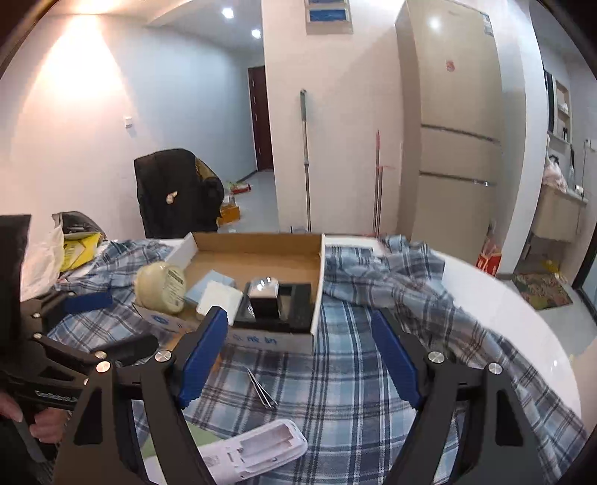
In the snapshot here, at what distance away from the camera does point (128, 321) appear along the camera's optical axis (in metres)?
0.259

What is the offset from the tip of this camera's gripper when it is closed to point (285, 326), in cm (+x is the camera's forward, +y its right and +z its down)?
(10.6, -1.4, 4.6)

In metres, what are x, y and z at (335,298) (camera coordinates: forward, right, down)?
(0.297, 0.050, 0.065)

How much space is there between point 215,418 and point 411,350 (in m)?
0.188

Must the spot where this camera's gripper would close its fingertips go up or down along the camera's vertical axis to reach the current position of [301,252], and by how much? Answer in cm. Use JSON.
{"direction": "up", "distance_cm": 3.2}

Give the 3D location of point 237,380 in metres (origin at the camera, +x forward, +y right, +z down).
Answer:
(0.198, -0.061, 0.132)

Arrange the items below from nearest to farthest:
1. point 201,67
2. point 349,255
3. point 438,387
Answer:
1. point 438,387
2. point 349,255
3. point 201,67

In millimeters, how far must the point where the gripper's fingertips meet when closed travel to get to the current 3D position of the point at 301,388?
114

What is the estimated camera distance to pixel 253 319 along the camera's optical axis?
0.808 ft

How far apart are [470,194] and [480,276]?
0.978m

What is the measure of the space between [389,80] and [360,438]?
1.710 meters

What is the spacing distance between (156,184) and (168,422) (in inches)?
62.89

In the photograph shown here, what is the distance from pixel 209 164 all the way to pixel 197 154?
290 mm

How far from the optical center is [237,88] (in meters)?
3.170

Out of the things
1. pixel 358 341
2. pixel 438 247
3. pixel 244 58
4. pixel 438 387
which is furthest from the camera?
pixel 244 58

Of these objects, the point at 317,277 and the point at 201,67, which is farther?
the point at 201,67

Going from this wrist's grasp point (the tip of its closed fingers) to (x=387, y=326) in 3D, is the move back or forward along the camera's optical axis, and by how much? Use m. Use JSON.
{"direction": "back", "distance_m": 0.033}

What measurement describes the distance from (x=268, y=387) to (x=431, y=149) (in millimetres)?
1186

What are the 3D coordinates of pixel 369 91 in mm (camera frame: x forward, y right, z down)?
(1207, 475, -1046)

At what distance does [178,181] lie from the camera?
130.7cm

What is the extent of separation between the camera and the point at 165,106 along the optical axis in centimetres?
176.8

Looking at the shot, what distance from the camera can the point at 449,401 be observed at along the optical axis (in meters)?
0.048

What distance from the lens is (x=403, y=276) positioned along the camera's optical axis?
272 mm

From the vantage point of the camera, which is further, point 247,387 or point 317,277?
point 317,277

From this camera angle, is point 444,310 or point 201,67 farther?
point 201,67

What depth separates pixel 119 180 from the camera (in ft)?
4.719

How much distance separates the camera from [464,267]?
1.059ft
